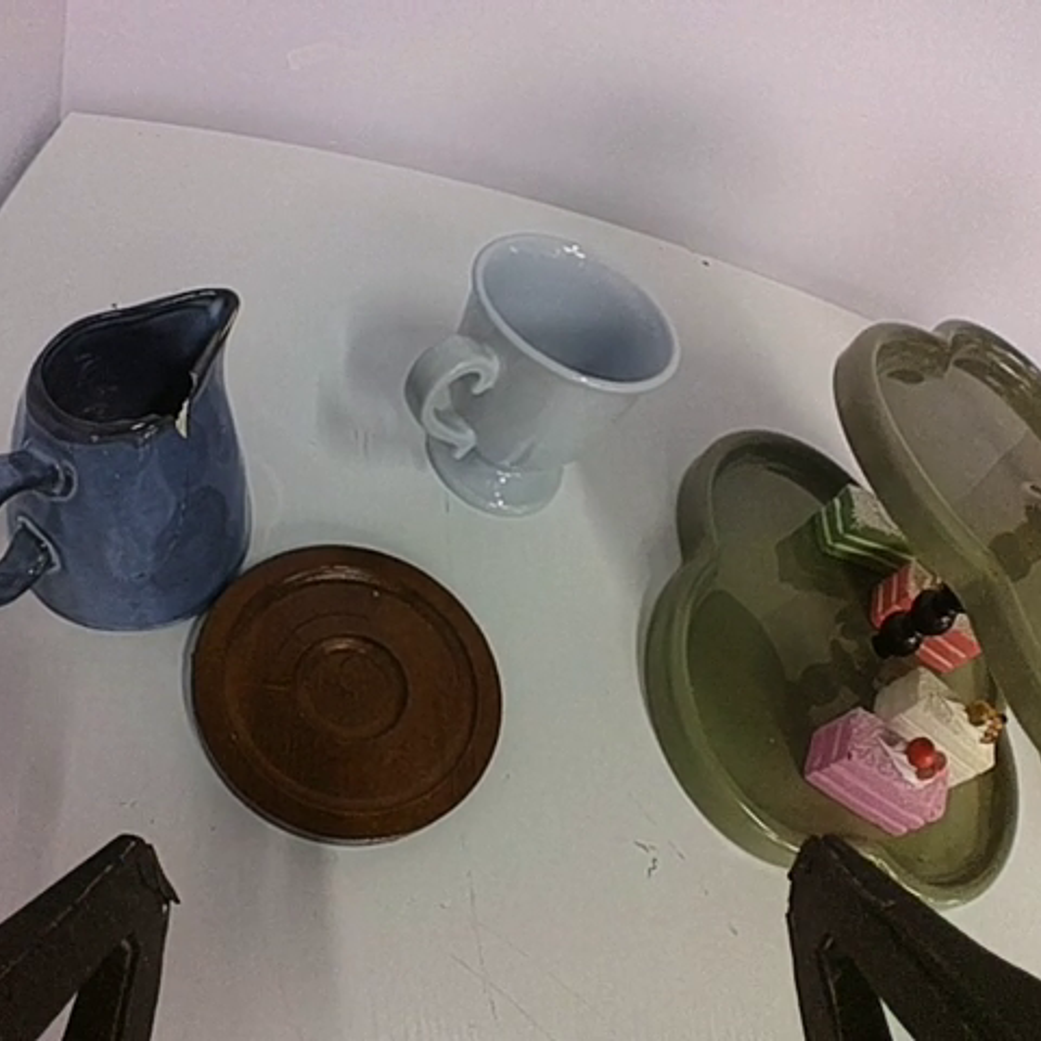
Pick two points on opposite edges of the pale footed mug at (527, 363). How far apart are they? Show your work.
Actual span: about 11.5 cm
Endpoints: (430, 462), (617, 272)
Span in the image = sqrt((617 - 430)^2 + (462 - 272)^2) = 267 px
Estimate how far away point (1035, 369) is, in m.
0.316
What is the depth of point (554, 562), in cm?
32.2
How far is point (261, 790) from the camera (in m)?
0.216
